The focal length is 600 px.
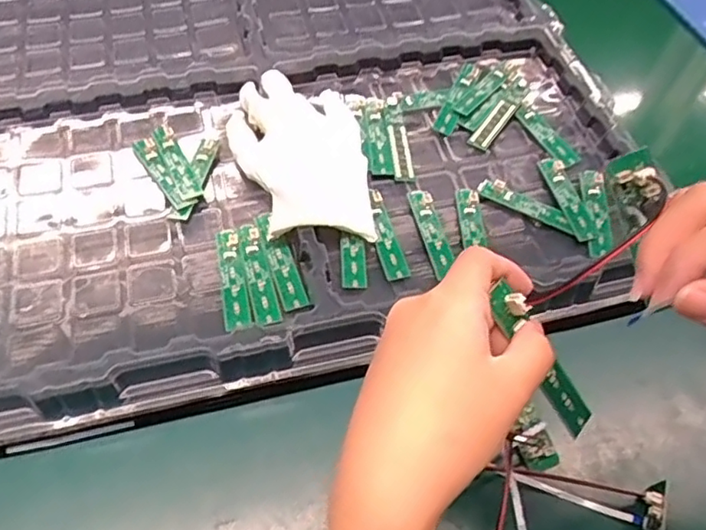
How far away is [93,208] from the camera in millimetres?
472

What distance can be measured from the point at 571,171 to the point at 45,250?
1.360 ft

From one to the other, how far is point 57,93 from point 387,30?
1.011 feet

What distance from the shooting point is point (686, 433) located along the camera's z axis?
419 mm

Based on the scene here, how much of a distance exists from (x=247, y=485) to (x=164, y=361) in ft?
0.338

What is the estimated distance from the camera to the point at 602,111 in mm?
515

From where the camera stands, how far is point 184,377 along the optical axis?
386mm

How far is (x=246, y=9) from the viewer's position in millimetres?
566

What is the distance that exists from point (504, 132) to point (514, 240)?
0.363 ft

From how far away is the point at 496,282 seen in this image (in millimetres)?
271

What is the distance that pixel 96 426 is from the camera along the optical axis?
39.0 centimetres

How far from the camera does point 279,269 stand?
43.3 centimetres

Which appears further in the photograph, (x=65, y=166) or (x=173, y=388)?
(x=65, y=166)

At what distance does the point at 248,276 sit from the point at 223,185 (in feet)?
0.308

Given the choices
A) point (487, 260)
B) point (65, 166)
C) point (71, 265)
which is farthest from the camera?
point (65, 166)

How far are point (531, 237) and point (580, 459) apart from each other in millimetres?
164

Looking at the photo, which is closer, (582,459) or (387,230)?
(582,459)

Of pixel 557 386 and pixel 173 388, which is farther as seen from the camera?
pixel 173 388

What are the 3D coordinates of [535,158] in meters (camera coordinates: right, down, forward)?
(0.154, -0.090, 0.511)

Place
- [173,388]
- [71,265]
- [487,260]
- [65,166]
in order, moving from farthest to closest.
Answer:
[65,166] → [71,265] → [173,388] → [487,260]

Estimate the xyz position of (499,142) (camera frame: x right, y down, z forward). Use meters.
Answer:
(0.126, -0.105, 0.519)

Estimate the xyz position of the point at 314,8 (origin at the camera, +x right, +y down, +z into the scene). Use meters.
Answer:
(-0.039, -0.261, 0.613)

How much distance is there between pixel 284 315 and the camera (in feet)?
1.366
